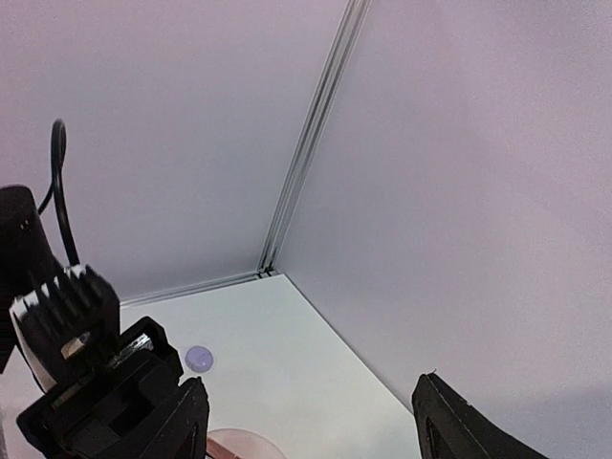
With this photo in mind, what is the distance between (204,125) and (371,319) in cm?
50.8

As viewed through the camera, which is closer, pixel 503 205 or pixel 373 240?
pixel 503 205

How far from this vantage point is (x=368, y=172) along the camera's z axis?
2.053ft

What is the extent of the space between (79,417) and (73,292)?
7.7 centimetres

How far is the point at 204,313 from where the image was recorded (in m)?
0.655

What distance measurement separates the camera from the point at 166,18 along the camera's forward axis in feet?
1.297

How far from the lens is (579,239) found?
349 mm

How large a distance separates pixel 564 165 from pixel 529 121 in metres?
0.083

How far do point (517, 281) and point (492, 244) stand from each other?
0.072 metres

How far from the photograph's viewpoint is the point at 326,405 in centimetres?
55.4

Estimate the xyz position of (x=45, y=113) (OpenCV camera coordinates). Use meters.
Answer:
(-0.389, -0.171, 0.354)

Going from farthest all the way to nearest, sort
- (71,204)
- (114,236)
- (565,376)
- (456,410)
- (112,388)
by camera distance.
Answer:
(114,236) → (71,204) → (565,376) → (112,388) → (456,410)

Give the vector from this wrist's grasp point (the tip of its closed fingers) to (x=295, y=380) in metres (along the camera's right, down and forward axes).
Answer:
(-0.024, 0.241, 0.493)

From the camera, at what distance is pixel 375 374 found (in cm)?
65.7

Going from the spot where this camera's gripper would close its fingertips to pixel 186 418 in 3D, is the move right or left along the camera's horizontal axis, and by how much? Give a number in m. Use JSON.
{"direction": "left", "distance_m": 0.034}

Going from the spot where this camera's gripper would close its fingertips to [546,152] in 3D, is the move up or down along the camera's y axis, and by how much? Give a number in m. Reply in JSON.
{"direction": "up", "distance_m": 0.162}

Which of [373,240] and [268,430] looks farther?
[373,240]

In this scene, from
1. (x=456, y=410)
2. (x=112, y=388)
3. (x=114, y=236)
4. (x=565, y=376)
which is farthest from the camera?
(x=114, y=236)

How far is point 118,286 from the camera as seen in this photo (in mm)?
619

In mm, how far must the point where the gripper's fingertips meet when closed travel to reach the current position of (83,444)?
108

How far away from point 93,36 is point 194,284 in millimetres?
595

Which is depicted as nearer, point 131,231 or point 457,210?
point 457,210

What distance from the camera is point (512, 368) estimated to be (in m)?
0.435

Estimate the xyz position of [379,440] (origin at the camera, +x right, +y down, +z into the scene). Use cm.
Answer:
(13.4, 39.5, 51.1)

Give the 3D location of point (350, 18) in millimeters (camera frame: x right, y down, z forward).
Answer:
(90, -439, 582)

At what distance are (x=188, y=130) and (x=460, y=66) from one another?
1.581ft

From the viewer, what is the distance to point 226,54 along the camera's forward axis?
0.497 meters
